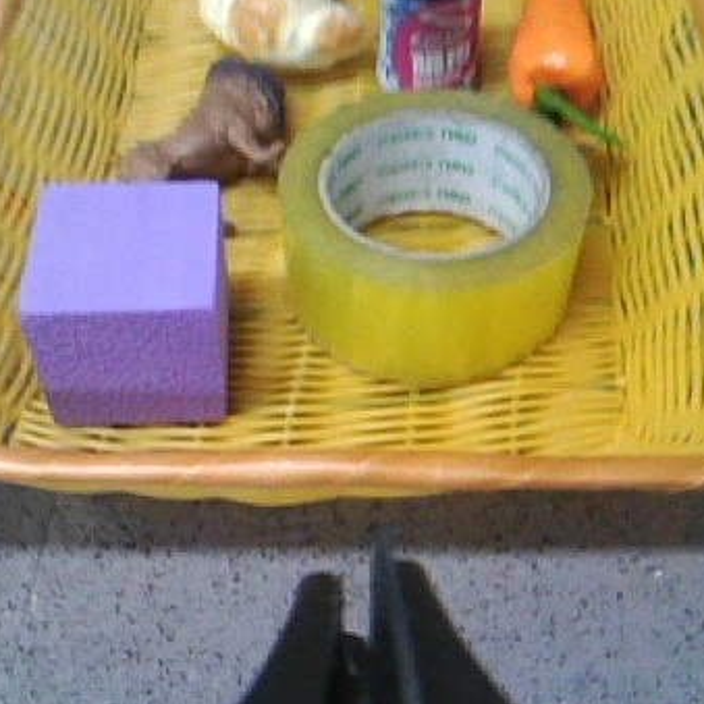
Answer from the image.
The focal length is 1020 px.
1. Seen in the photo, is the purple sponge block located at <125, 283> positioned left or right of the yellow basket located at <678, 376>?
left
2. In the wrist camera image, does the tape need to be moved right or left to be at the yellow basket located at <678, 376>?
right
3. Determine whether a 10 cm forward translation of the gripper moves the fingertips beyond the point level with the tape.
No.
